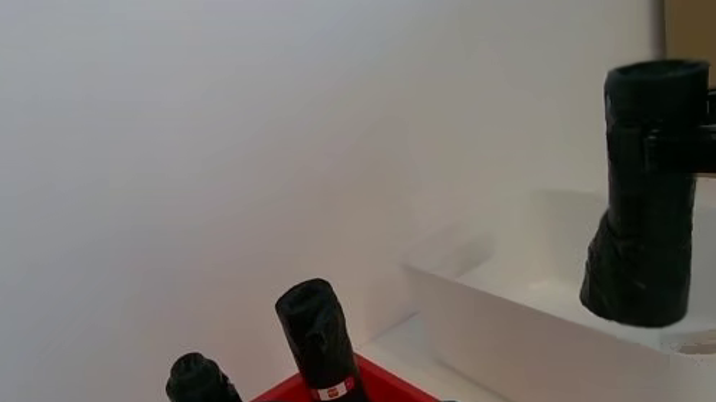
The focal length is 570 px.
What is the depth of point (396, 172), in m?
0.616
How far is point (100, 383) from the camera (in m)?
0.499
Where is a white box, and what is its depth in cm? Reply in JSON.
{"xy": [497, 278], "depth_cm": 61.3}
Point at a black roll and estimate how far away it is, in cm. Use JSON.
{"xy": [311, 316], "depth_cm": 39.2}
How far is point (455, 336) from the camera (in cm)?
50.6
